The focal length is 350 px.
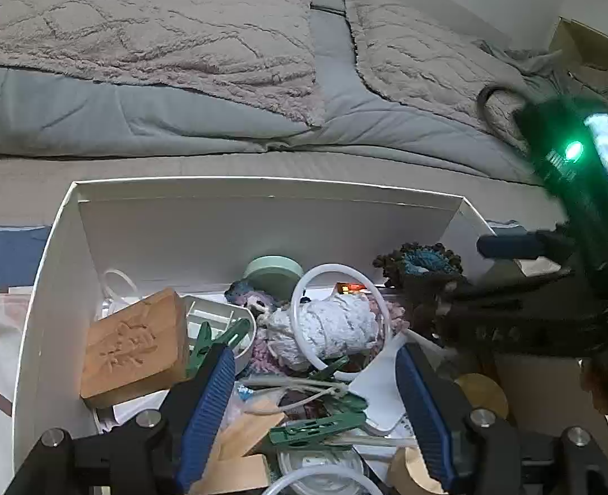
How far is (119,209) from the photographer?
0.644 feet

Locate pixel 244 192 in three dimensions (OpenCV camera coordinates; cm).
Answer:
(-3.9, -3.6, 22.0)

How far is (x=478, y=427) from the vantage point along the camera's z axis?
0.070 metres

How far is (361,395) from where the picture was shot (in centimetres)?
18.8

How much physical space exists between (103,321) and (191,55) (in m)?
0.422

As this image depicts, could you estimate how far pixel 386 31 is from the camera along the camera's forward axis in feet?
2.096

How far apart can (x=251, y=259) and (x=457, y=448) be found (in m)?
0.214

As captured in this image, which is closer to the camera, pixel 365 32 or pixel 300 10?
pixel 300 10

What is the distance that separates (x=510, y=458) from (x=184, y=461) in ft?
0.253

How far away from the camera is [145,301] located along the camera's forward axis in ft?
0.662

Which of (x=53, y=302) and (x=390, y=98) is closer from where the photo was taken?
(x=53, y=302)

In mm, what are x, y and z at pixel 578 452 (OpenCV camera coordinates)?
(67, 49, 52)

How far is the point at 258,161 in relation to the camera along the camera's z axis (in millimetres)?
512

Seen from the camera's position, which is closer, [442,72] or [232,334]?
[232,334]

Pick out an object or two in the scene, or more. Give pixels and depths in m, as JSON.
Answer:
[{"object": "carved wooden block", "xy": [137, 348], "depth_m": 0.175}, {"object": "white knitted ball", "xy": [335, 325], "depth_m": 0.214}, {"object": "white cardboard box", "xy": [58, 272], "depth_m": 0.150}]

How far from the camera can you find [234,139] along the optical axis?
0.505m

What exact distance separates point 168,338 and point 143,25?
0.492m

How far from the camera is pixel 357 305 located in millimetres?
234
